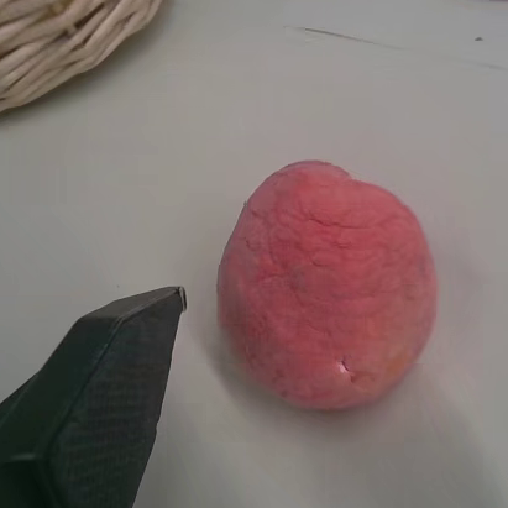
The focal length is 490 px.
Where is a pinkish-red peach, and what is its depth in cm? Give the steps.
Position in the image: (329, 288)
Endpoints: (277, 393), (377, 186)
Size in the image = sqrt((377 - 277)^2 + (393 - 186)^2) = 230 px
Physical size ≈ 5.9 cm
Depth = focal length * physical size / size in the image = 490 * 5.9 / 230 = 12.6 cm
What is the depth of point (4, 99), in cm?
20.6
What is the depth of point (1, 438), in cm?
5.5
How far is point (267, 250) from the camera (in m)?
0.123
